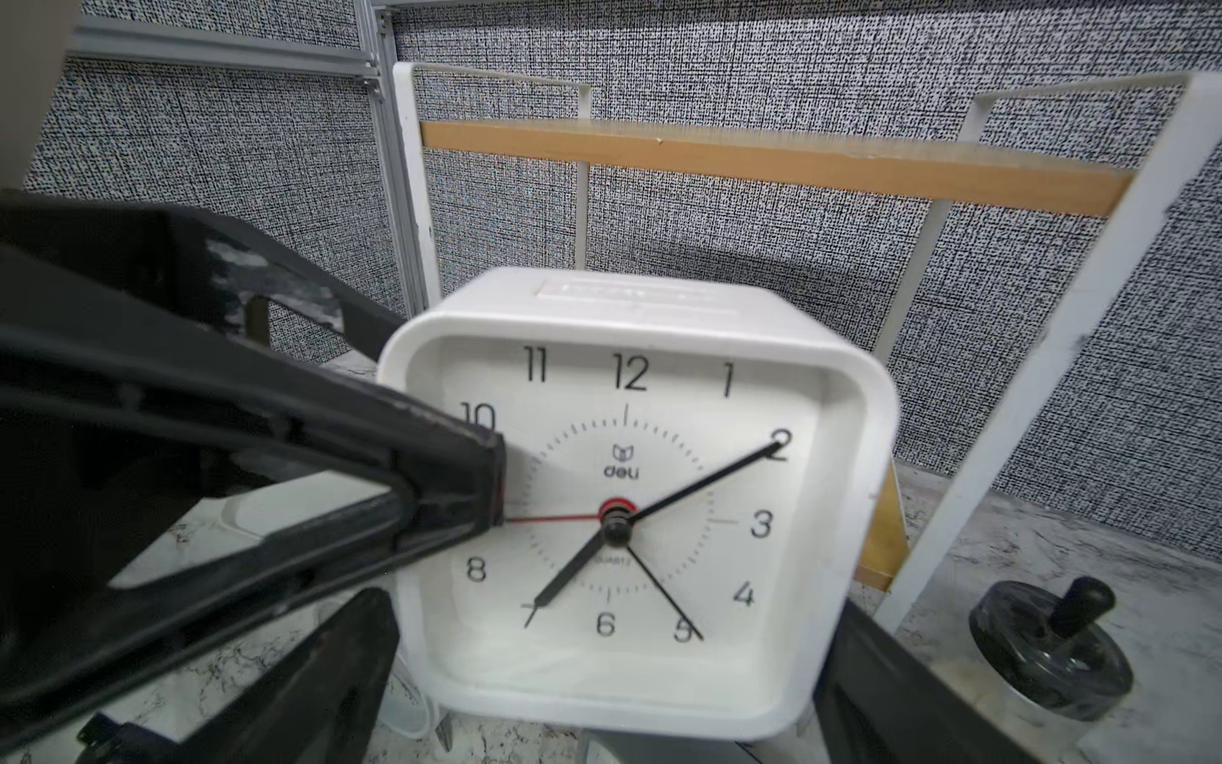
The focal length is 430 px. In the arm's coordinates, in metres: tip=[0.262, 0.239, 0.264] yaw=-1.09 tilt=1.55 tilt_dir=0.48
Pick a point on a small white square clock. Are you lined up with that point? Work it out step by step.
Small white square clock: at (629, 502)
Where the gripper would land if lowered vertically: (598, 614)
Gap right in the picture ≈ 0.005 m
Gap up in the picture ≈ 0.002 m
Picture right, in the arm's axes = (cos(yaw), sin(yaw)) = (cos(-1.09), sin(-1.09)) = (0.462, -0.887)
Picture up, in the arm's axes = (-sin(yaw), cos(yaw)) = (0.887, 0.462)
Move = gap right · picture right + gap up · picture up = 0.005 · (0.462, -0.887) + 0.002 · (0.887, 0.462) = (0.004, -0.004) m
Goal = tip + move = (0.262, 0.239) + (0.004, -0.004) = (0.266, 0.235) m
Length of the move = √(0.004² + (-0.004)²) = 0.006 m
Lined up (within 0.02 m)? 0.006 < 0.02, so yes
